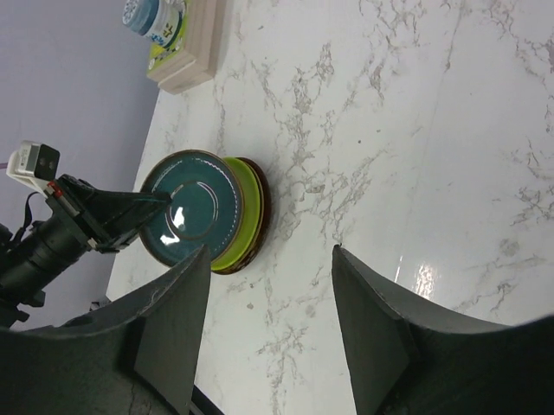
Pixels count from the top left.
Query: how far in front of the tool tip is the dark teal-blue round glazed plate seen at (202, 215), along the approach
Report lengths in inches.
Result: 6.5 in
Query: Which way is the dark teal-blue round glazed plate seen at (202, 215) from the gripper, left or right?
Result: Left
